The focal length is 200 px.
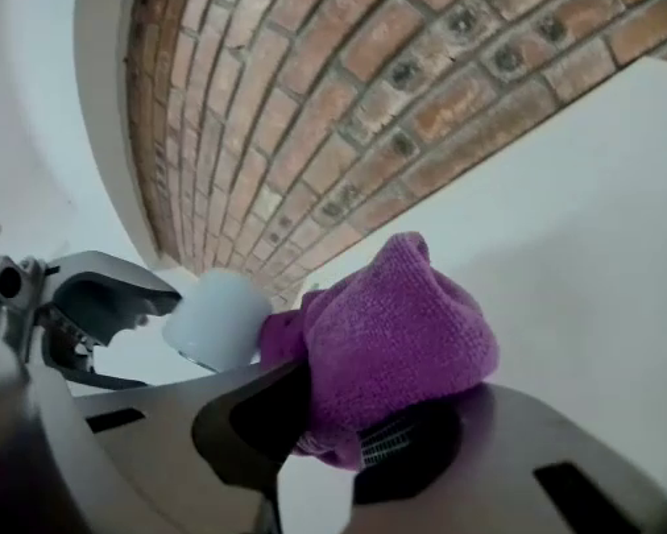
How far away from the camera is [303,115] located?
0.248m

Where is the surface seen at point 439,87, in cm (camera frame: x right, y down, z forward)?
(12.9, -21.2, 16.8)

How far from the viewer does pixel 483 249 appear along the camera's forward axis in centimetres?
17.2

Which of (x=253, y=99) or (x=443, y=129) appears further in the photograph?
(x=253, y=99)

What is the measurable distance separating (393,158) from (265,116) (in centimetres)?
21.8

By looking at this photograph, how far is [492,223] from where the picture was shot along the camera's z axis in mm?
174

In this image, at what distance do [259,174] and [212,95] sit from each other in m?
0.175

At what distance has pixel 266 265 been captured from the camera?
25.29 inches

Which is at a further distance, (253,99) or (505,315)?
(253,99)

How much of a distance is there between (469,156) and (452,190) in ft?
0.176

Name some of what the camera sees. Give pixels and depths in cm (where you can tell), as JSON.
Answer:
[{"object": "fan", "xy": [215, 314], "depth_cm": 11.1}, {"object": "bunched purple cloth", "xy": [397, 330]}]

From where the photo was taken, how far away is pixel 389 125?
22.7 centimetres

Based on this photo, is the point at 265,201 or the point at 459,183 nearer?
the point at 459,183

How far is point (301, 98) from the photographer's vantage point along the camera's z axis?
0.228 m

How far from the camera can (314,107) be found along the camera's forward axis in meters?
0.235

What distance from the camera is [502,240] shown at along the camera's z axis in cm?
15.6

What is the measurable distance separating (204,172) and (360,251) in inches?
16.40

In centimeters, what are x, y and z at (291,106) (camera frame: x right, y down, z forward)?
(-6.1, -24.0, 24.0)
